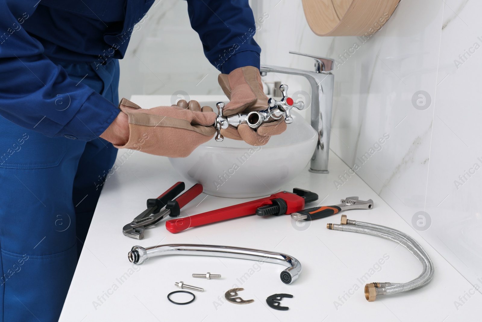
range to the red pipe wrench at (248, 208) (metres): 1.098
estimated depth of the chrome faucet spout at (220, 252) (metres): 0.949
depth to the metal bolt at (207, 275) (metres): 0.899
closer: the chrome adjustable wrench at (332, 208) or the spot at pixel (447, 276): spot at pixel (447, 276)
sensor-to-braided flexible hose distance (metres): 1.001
